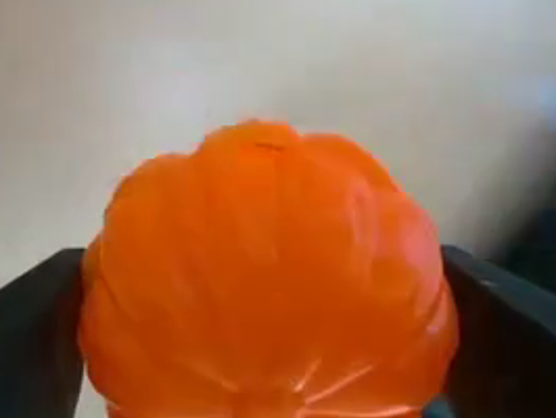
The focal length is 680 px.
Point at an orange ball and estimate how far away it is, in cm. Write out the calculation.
Position in the image: (266, 310)
Opposite edges: (83, 361), (442, 269)
Size in the image = √((442 − 83)² + (361 − 269)²) = 371 px
True size ≈ 4.6 cm
Depth = focal length × true size / size in the image = 680 × 4.6 / 371 = 8.4 cm
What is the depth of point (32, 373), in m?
0.075
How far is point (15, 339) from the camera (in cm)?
7.1
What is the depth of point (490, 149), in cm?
31.8
